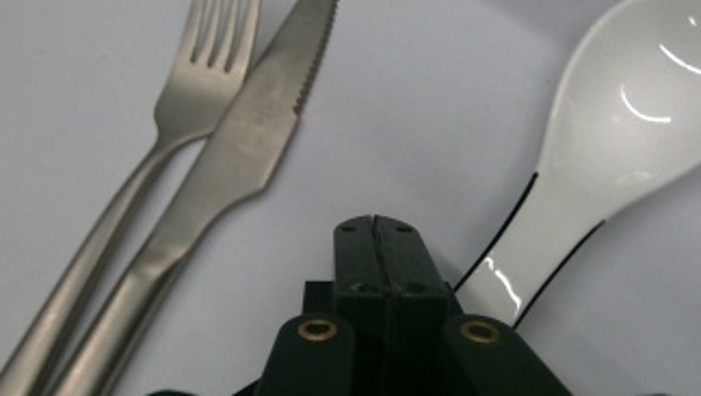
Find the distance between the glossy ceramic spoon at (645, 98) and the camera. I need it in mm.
Its depth is about 121 millimetres.
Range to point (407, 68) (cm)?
Roughly 14.3 centimetres.
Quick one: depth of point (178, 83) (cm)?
Maybe 14.0 centimetres.
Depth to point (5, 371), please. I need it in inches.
It's roughly 4.1 inches from the lens.
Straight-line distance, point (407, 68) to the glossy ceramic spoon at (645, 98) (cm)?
That's roughly 6.2 centimetres.
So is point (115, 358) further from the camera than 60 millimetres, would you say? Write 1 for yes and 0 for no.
1
